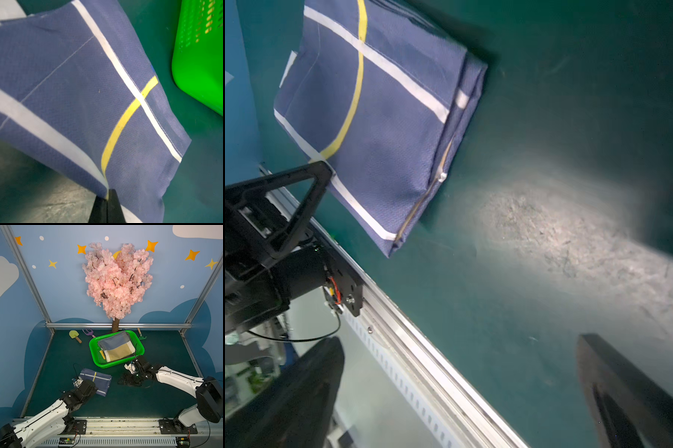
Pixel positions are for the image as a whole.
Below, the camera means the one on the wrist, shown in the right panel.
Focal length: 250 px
how much to move the arm left or right and up or down so it lines up with the pillowcase at column 382, row 116
Use inches.
Shift 2.3 inches to the left and 2.6 inches up.
how far do the fingers have to go forward to get to the pillowcase at column 382, row 116
Use inches.
5.9 inches more.
